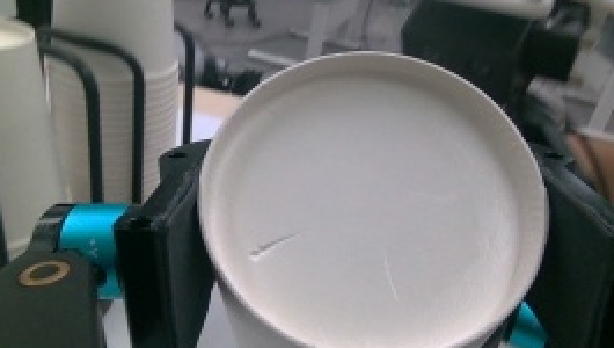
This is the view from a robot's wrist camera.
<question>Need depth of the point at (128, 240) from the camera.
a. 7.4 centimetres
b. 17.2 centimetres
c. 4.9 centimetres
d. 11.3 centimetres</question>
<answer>a.</answer>
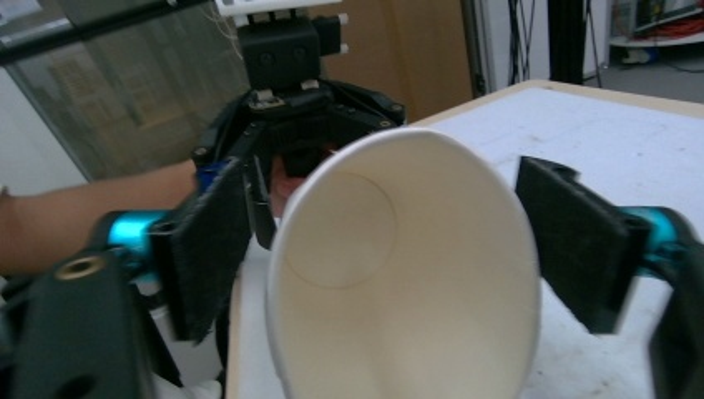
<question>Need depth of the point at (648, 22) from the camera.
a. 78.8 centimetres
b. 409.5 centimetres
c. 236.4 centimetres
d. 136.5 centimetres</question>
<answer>c.</answer>
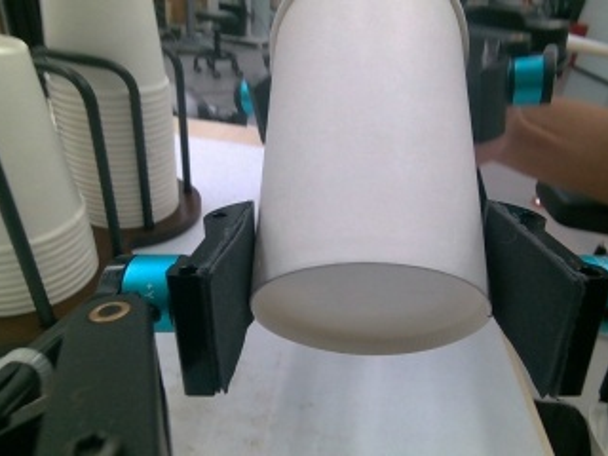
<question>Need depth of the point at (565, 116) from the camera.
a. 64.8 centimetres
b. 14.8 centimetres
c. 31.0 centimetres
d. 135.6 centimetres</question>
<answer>c.</answer>
